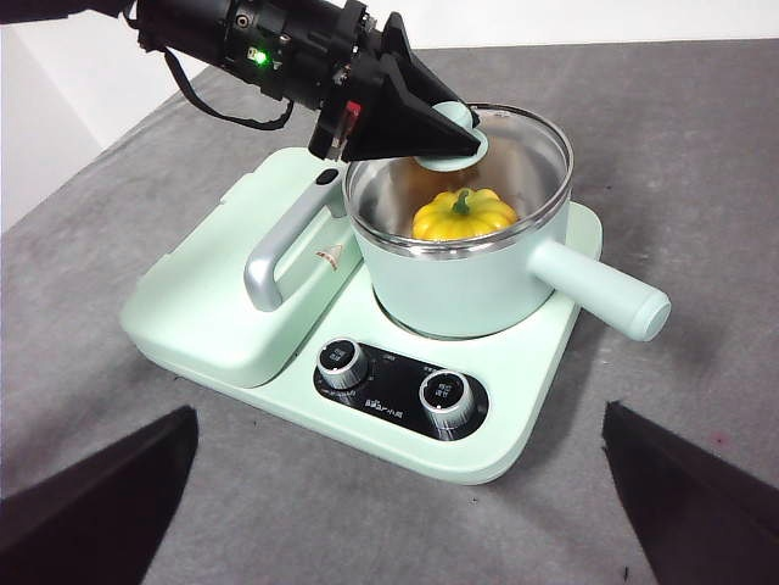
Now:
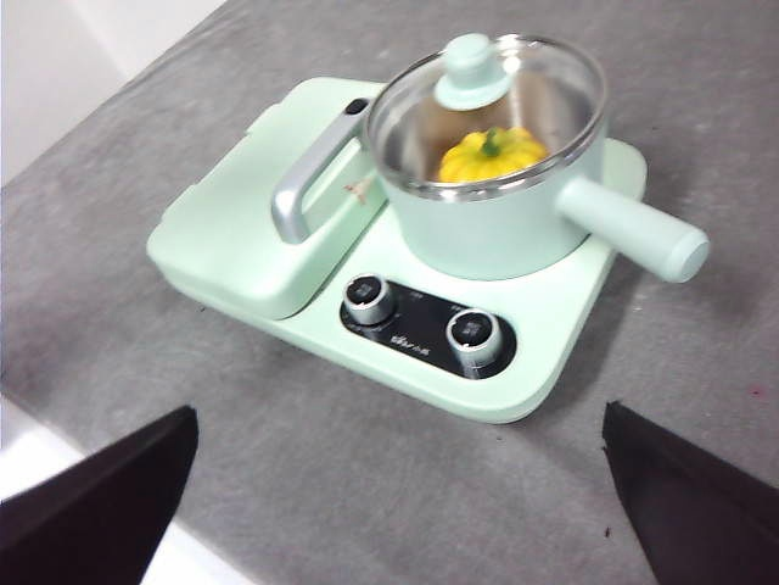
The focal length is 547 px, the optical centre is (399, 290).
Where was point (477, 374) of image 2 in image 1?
[451, 436]
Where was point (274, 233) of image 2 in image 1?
[246, 301]
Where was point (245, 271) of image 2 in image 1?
[217, 339]
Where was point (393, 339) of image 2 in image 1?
[367, 403]
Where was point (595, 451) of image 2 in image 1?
[570, 507]
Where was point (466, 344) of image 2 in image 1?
[439, 405]
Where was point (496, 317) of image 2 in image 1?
[466, 377]
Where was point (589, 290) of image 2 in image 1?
[555, 347]
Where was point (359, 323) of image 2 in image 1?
[333, 388]
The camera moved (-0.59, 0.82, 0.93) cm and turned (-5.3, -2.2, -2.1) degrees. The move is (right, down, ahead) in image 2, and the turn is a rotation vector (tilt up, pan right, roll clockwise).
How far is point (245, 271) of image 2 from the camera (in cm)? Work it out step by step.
Match in image 1: (217, 339)
Lens distortion: small
With the camera's turn undone = (217, 339) rotated by (5.3, 2.2, 2.1) degrees = (240, 282)
Parallax in y = 282 - 271 = 11 px
Pixels from centre = 282 - 290 = -8 px
Depth = (focal length * move down - pixels from centre * move ahead) / parallax = (547 * 0.82 - (-8) * 0.93) / 11 = (448.54 - (-7.44)) / 11 = 455.98 / 11 = 41.5 cm
